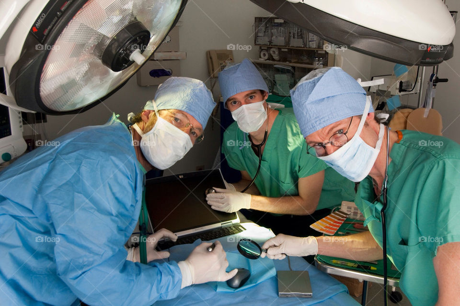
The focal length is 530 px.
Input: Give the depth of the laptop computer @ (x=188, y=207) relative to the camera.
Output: Looking through the camera, the laptop computer @ (x=188, y=207) is about 198.5 centimetres away.
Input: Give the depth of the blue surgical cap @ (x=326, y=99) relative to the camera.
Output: Looking through the camera, the blue surgical cap @ (x=326, y=99) is about 155.9 centimetres away.
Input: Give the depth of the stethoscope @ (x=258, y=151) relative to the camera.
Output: Looking through the camera, the stethoscope @ (x=258, y=151) is about 230.3 centimetres away.
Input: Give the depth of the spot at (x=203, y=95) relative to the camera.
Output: Looking through the camera, the spot at (x=203, y=95) is about 186.0 centimetres away.
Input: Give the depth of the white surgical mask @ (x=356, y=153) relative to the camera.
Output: Looking through the camera, the white surgical mask @ (x=356, y=153) is about 155.9 centimetres away.
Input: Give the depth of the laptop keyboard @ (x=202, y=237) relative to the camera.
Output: Looking through the camera, the laptop keyboard @ (x=202, y=237) is about 187.5 centimetres away.
